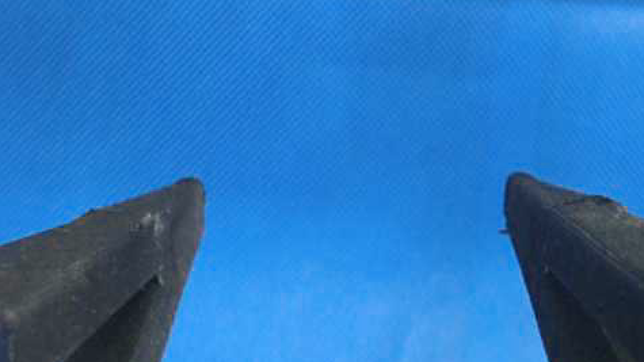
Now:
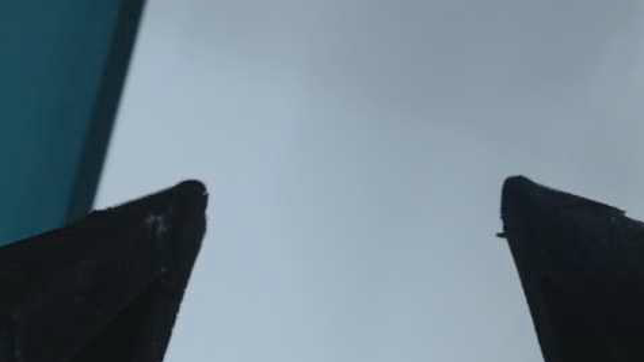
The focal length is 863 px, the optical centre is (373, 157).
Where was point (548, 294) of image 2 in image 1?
on the gripper
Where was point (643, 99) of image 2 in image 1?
out of view
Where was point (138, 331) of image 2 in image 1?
on the gripper
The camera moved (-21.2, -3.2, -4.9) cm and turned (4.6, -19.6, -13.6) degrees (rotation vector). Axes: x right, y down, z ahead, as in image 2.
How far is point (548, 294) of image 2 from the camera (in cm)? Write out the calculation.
In image 1: it moves with the camera, so can't triangulate
Estimated depth ≈ 14.5 cm
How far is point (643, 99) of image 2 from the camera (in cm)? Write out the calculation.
In image 1: out of view, so can't triangulate
Estimated depth ≈ 25.3 cm
